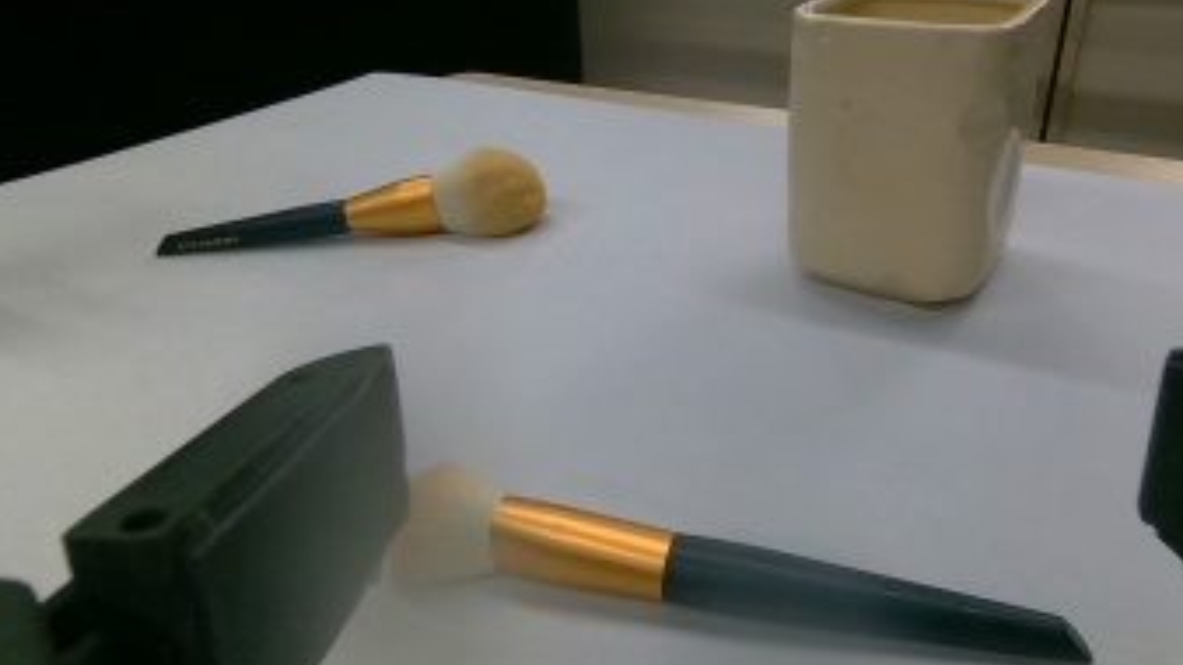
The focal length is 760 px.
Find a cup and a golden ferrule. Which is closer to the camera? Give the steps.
Cup: at (911, 78), depth ≈ 25.8 cm
Golden ferrule: at (561, 544), depth ≈ 19.0 cm
Depths: 19.0 < 25.8
Closer: golden ferrule
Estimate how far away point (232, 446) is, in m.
0.067
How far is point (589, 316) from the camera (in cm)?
31.1
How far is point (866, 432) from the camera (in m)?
0.243
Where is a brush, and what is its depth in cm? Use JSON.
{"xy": [474, 533], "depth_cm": 19.2}
